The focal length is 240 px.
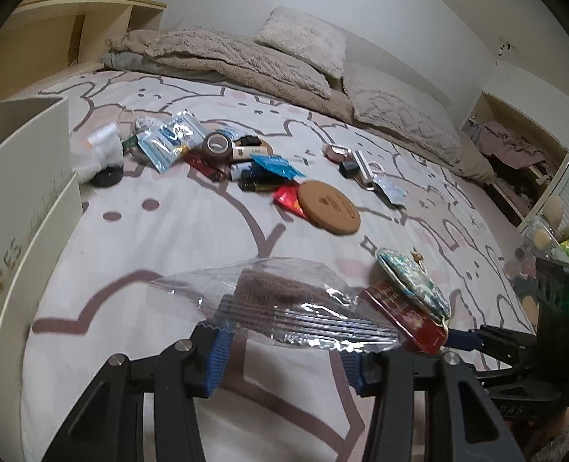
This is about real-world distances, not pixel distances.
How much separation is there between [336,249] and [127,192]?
0.810ft

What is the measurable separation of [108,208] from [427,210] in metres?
0.58

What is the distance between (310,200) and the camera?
0.29m

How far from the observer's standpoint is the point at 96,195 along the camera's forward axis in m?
0.19

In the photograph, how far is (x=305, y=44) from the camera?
70.6 centimetres

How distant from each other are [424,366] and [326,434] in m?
0.11

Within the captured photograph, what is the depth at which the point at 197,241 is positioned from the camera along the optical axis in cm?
20.6

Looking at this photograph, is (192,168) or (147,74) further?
(147,74)

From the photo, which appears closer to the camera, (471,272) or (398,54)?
(471,272)

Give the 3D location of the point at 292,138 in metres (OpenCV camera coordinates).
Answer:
(0.017, -0.195, 0.465)

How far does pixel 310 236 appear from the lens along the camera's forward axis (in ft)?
0.87

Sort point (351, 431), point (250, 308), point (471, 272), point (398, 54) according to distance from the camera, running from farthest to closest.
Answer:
point (398, 54)
point (471, 272)
point (351, 431)
point (250, 308)

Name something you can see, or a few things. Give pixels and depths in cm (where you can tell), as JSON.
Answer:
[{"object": "tape roll", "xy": [218, 145], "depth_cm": 30.0}, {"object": "white box", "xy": [28, 192]}, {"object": "clear plastic packet", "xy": [280, 303]}]

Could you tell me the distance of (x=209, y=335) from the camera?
8.3 cm

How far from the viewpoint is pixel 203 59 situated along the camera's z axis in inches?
22.64

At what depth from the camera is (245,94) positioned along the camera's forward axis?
2.018ft

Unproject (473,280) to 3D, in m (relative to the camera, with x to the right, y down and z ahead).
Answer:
(0.365, 0.090, 0.334)

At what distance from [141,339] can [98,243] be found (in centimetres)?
9.8
